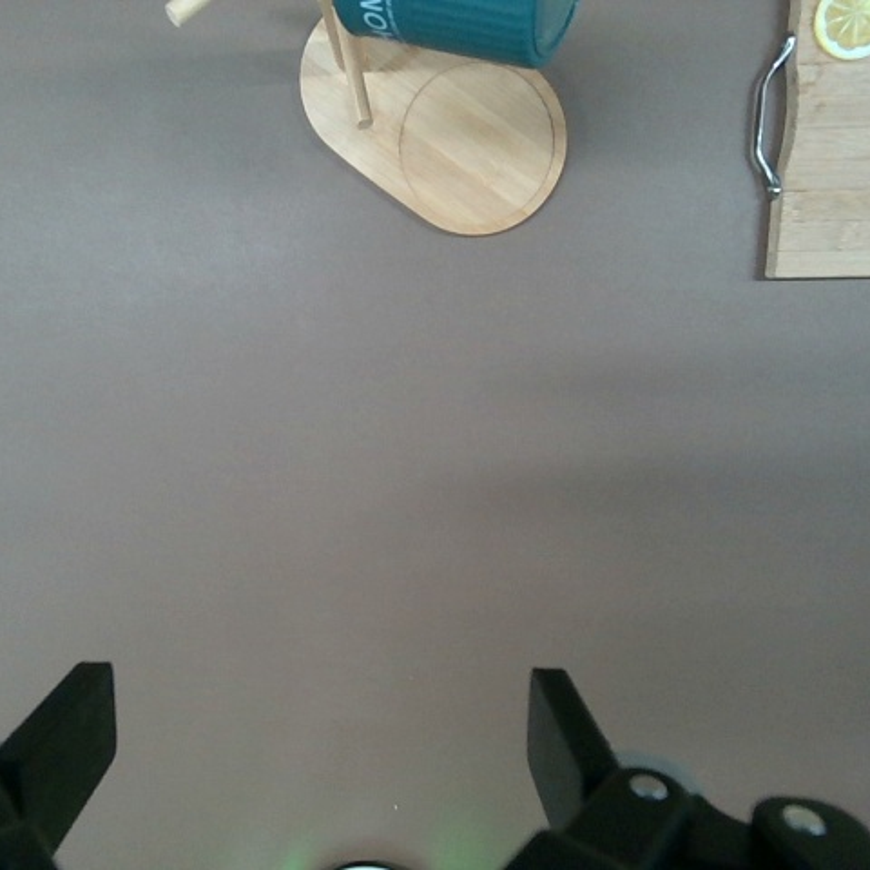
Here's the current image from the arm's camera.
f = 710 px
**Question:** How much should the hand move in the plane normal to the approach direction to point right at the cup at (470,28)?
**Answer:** 54mm to the right, then 227mm up

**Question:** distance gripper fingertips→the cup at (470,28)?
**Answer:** 280mm

